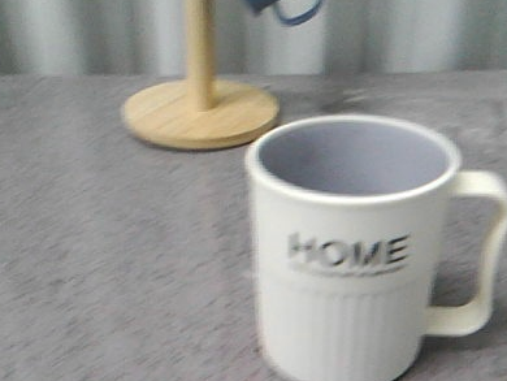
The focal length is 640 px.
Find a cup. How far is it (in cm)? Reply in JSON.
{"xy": [326, 319], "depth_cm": 25.8}
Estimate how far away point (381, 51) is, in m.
0.706
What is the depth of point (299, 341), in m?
0.270
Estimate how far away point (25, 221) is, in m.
0.408
